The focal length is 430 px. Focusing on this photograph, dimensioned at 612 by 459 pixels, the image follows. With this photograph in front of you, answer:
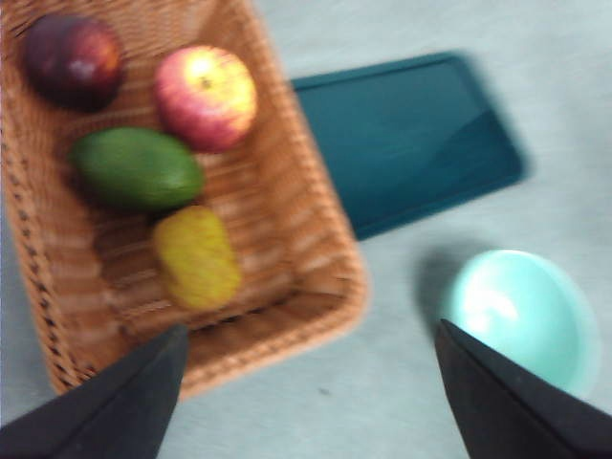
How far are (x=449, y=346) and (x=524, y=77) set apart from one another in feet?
1.707

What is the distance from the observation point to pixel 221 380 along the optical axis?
10.10 inches

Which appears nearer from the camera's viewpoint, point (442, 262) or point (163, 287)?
point (163, 287)

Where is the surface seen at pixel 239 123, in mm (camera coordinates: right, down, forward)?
(-54, -78, 319)

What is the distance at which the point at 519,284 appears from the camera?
0.394 m

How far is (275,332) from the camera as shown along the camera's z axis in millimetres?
278

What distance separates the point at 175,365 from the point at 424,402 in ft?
0.955

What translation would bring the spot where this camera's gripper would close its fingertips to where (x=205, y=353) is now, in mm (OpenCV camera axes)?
(-68, 47, 149)

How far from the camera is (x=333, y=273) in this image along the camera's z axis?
0.309 meters

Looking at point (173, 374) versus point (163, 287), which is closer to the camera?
point (173, 374)

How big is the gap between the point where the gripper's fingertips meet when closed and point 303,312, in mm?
178

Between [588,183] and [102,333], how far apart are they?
0.514 m

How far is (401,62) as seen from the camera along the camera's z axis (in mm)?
471

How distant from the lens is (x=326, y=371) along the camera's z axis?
1.109 ft

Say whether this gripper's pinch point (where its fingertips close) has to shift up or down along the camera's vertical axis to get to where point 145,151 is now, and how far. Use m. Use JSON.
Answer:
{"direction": "up", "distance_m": 0.081}

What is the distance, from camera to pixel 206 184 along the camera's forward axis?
349 millimetres

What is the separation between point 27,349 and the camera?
0.931 feet

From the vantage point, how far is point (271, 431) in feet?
1.024

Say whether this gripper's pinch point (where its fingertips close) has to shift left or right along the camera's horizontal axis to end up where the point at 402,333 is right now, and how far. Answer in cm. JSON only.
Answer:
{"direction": "right", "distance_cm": 7.4}

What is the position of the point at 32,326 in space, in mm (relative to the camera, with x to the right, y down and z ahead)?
(-185, 64, 289)

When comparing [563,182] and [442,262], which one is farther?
[563,182]

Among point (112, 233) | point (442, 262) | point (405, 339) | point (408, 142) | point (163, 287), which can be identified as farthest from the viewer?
point (408, 142)

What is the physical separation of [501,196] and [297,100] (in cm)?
23.1

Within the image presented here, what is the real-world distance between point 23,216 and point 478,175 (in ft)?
1.290

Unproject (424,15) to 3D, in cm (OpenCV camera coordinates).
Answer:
(13.0, -25.2, 51.2)

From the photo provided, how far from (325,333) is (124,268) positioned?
0.148 meters

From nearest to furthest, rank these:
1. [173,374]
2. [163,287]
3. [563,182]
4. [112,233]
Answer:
[173,374] → [163,287] → [112,233] → [563,182]
